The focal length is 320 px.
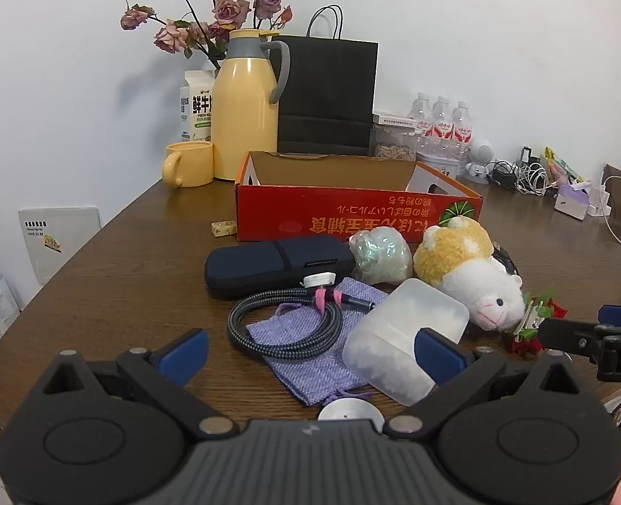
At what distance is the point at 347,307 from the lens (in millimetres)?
262

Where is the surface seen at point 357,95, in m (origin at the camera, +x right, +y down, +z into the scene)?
(0.110, -0.367, 0.693)

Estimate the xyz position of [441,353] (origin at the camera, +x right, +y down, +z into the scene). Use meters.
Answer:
(0.049, 0.038, 0.110)

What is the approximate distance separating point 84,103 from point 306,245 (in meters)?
0.925

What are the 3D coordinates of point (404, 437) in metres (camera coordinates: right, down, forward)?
(0.020, 0.039, 0.058)

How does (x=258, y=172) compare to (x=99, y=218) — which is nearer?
(x=258, y=172)

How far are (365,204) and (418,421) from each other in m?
0.334

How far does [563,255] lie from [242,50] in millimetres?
698

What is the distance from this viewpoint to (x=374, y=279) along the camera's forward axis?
30.6 centimetres

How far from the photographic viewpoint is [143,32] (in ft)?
2.191

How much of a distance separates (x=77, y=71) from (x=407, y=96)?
1.005m

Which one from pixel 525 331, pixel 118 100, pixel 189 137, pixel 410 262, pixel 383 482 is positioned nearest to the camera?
pixel 383 482

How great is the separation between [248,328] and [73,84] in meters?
1.009

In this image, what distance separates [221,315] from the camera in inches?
10.49

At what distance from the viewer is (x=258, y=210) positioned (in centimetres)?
36.9

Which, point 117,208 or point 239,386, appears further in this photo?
point 117,208

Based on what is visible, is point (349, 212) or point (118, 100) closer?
point (349, 212)

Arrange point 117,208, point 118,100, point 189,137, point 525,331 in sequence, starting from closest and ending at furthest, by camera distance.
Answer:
point 525,331
point 189,137
point 118,100
point 117,208

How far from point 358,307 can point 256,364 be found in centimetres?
9.2

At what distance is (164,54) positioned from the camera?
70.7 cm

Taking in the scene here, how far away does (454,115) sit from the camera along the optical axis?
0.810 m

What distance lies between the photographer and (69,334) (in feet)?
0.710

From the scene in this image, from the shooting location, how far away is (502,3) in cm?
64.3
